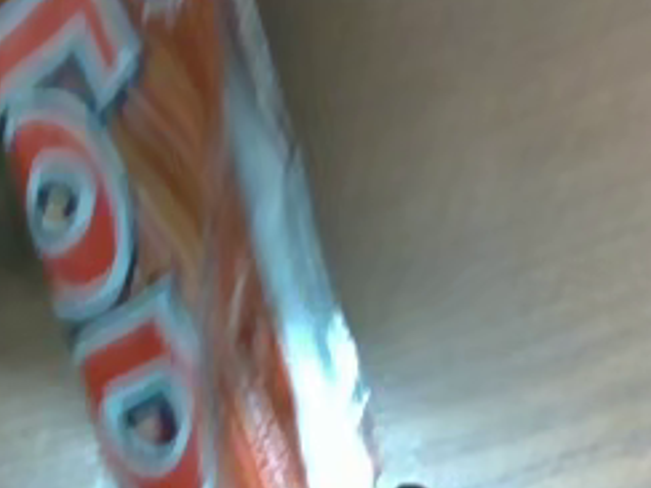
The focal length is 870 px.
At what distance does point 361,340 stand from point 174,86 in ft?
0.19

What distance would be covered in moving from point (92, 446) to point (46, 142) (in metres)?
0.06

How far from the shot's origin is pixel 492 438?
15.2 centimetres

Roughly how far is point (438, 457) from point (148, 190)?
0.240 ft

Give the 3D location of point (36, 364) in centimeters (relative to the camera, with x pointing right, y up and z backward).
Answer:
(-4.9, -2.0, -14.0)

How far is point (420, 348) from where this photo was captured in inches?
5.85

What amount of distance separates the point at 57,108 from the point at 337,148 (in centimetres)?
5.0

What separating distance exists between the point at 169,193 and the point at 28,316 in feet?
0.16

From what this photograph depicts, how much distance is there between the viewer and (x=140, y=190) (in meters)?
0.11

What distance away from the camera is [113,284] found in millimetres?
107

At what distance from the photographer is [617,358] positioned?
0.15 metres

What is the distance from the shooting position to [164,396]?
0.352 ft

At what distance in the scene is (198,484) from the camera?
109 mm

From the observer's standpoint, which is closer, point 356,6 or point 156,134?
point 156,134

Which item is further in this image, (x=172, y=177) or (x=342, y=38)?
(x=342, y=38)

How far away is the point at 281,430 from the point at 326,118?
0.05m

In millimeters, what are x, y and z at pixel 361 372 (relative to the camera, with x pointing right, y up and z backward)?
(5, -21, -148)

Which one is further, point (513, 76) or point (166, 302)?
point (513, 76)

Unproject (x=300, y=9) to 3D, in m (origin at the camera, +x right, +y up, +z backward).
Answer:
(-0.004, 0.038, -0.141)

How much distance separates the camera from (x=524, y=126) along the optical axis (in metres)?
0.15

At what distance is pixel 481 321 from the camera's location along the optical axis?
15.0 centimetres
